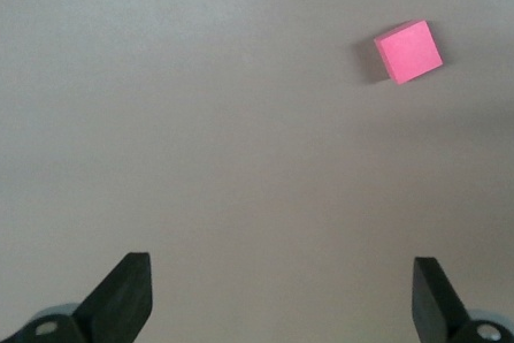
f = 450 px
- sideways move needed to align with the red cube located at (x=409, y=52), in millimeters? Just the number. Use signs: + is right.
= 130
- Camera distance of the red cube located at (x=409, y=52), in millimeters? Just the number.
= 541
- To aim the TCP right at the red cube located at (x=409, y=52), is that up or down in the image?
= up
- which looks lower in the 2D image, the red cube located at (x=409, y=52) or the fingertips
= the fingertips
